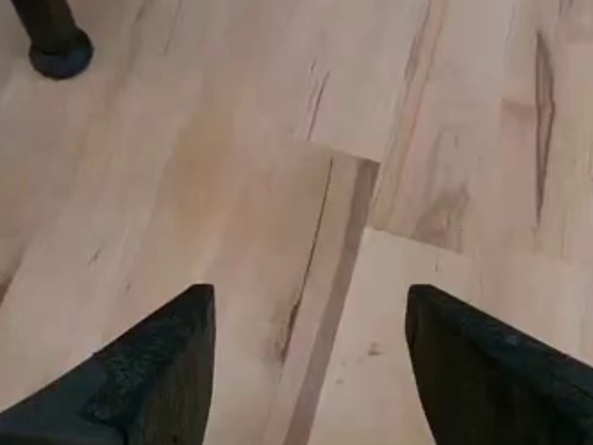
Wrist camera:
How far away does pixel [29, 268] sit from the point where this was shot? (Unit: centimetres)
23.1 cm
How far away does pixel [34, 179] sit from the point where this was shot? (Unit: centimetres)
24.4 cm
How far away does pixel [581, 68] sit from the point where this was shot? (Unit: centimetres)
27.8 cm
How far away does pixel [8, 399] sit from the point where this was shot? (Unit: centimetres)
21.3 cm
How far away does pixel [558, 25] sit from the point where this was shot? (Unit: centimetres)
28.7 cm
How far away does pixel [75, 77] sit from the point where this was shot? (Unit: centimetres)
26.4 cm
